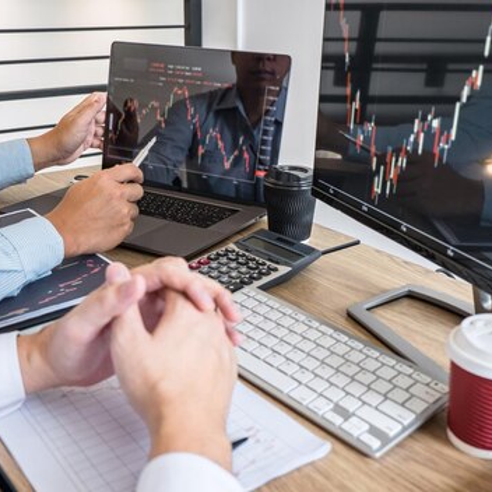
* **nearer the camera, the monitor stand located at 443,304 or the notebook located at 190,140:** The monitor stand
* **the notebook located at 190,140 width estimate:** 30.3 centimeters
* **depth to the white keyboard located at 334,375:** 78.9 centimeters
